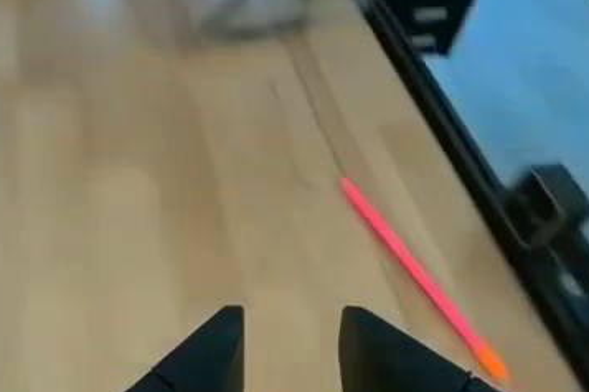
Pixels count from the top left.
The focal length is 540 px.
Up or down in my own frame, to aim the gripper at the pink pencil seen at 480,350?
Down

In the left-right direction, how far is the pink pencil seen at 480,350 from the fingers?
Right 0.139 metres

